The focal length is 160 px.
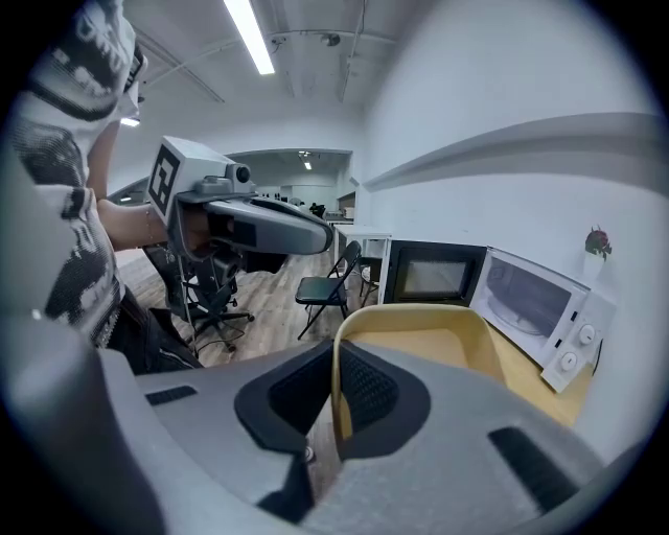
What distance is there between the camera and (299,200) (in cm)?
461.5

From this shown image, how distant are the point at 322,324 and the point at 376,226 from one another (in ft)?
5.84

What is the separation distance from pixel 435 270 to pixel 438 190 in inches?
38.19

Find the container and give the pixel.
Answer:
(424,342)

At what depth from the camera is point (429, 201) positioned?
1.18 metres

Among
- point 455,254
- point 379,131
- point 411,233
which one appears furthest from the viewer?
point 379,131

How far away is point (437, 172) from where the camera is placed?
1.02m

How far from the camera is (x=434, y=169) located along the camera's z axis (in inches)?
41.55

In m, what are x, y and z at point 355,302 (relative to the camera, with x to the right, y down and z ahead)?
(0.244, 0.454, 1.805)

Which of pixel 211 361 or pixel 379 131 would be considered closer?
pixel 211 361

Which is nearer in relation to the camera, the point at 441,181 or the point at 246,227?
the point at 246,227

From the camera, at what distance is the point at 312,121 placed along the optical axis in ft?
7.77

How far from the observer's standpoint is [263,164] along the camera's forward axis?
410.7 cm

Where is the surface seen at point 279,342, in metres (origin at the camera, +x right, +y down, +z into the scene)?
(-0.473, 0.669, 1.224)

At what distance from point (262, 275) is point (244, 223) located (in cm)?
254.6

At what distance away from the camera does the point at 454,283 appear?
47.0cm

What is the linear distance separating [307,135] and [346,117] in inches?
32.78

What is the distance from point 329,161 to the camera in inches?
166.95
